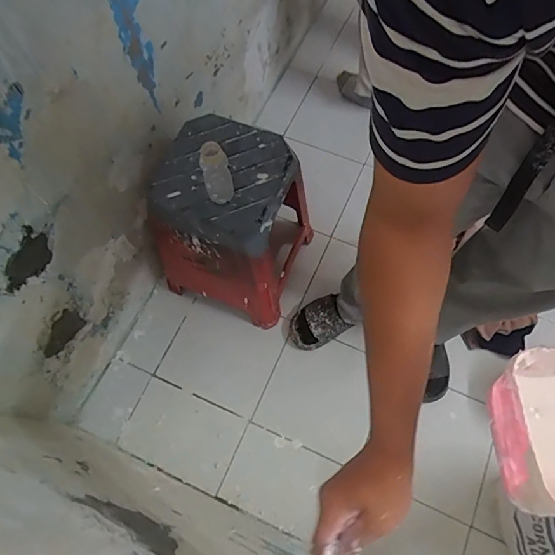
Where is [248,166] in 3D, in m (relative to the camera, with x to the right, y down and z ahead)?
(-0.063, -0.241, 0.943)

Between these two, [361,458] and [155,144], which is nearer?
[361,458]

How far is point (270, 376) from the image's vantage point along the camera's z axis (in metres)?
1.217

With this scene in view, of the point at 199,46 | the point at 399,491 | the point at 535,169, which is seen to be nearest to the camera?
the point at 399,491

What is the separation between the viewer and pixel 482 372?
1.206 meters

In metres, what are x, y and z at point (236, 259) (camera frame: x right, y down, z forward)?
(-0.091, -0.040, 0.967)

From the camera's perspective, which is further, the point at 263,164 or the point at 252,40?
the point at 252,40

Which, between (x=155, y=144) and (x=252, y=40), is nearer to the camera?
(x=155, y=144)

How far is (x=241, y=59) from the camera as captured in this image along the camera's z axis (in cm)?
133.0

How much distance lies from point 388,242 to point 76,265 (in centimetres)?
73.1

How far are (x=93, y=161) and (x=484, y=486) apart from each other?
1.203m

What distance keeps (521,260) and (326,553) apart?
59.9 centimetres

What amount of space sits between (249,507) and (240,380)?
0.316 m

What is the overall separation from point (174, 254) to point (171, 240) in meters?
0.058

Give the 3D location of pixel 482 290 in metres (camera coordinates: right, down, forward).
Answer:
(0.430, 0.027, 0.908)

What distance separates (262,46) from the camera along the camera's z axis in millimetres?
1438

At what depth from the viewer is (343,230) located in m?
1.393

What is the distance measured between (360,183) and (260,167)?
0.621 m

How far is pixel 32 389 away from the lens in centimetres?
92.8

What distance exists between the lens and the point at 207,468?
1.119 m

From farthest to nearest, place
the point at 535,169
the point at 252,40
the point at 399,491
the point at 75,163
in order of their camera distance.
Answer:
1. the point at 252,40
2. the point at 75,163
3. the point at 535,169
4. the point at 399,491

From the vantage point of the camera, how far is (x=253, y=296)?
3.676 ft

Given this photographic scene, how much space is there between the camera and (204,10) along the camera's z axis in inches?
41.15
